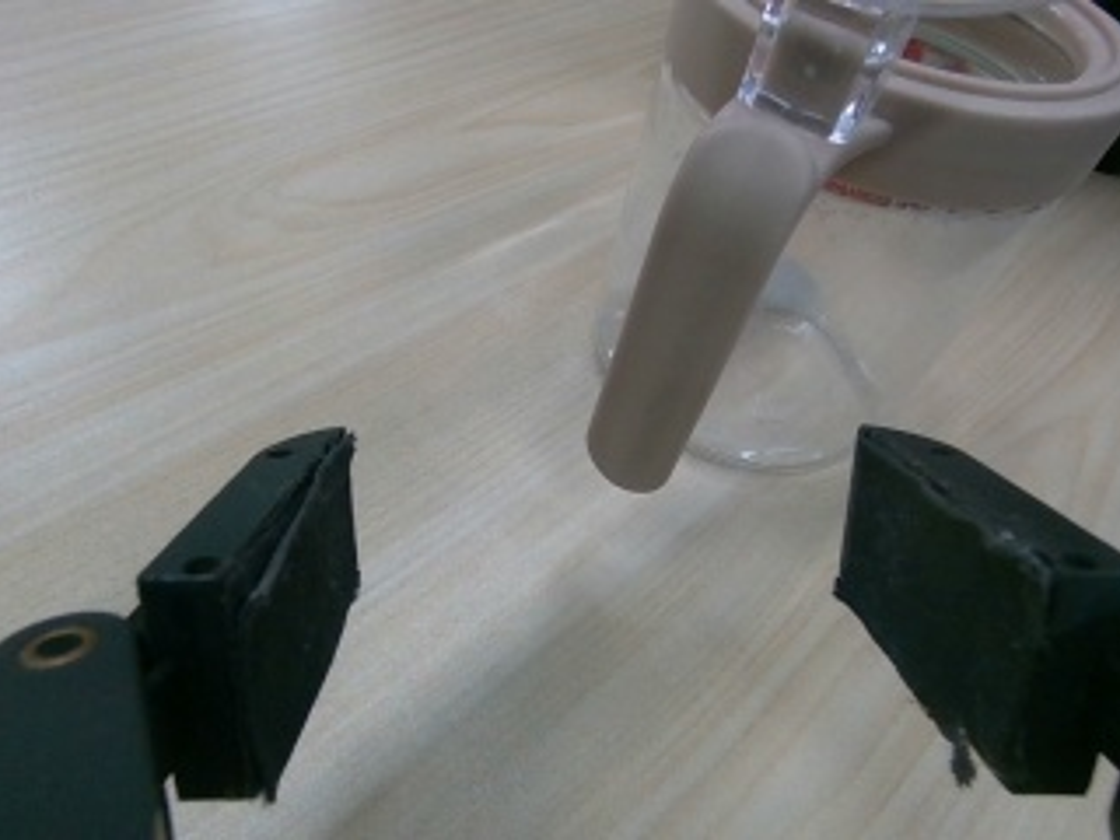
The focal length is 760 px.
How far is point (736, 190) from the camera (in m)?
0.103
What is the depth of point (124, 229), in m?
0.201
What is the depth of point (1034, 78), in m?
0.146
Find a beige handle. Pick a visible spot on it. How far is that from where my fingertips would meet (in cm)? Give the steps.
Where the fingertips would meet: at (607, 471), depth ≈ 11.4 cm
Beige handle: at (757, 166), depth ≈ 10.2 cm
Forward = object depth - fingertip depth = 10.2 - 11.4 = -1.2 cm
Right of the fingertips ≈ 1.9 cm
Down from the fingertips ≈ -4.2 cm
Total distance = sqrt(forward^2 + right^2 + down^2) = sqrt((-1.2)^2 + 1.9^2 + (-4.2)^2) = 4.8 cm
